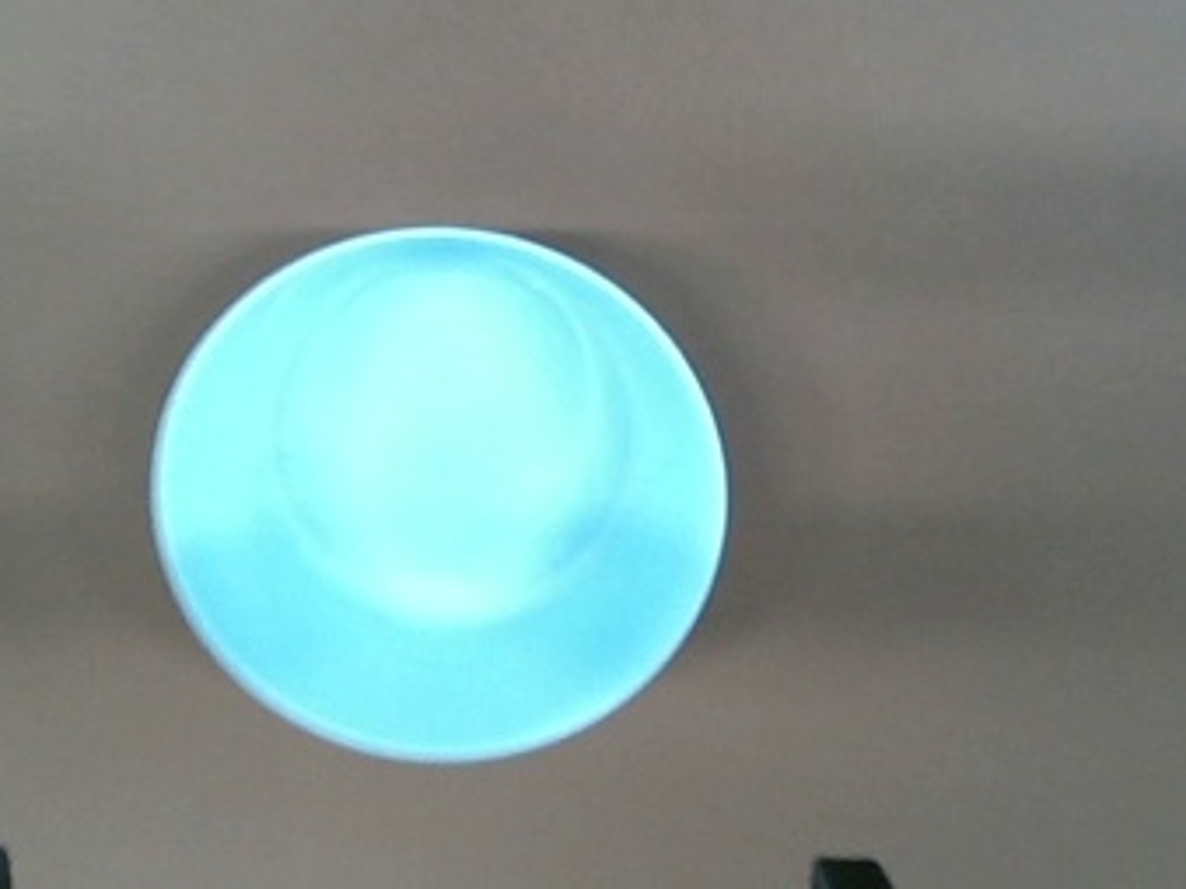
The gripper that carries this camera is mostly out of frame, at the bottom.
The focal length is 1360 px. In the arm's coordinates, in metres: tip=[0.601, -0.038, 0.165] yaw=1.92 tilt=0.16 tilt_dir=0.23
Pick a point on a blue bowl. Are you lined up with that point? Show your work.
Blue bowl: pixel (439, 488)
Where the gripper would land: (473, 457)
Offset right in the image ≈ -0.009 m
Offset up in the image ≈ -0.007 m
Image right, in the arm's axes = (cos(yaw), sin(yaw)) = (cos(1.92), sin(1.92)) = (-0.342, 0.940)
Image up, in the arm's axes = (-sin(yaw), cos(yaw)) = (-0.940, -0.342)
Move = offset right * image right + offset up * image up = -0.009 * (-0.342, 0.940) + (-0.007) * (-0.940, -0.342) = (0.010, -0.006) m
New position = tip + move = (0.601, -0.038) + (0.010, -0.006) = (0.611, -0.044) m
Length of the move = sqrt(0.010^2 + (-0.006)^2) = 0.012 m
Lined up (within 0.02 m)? 0.012 < 0.02, so yes
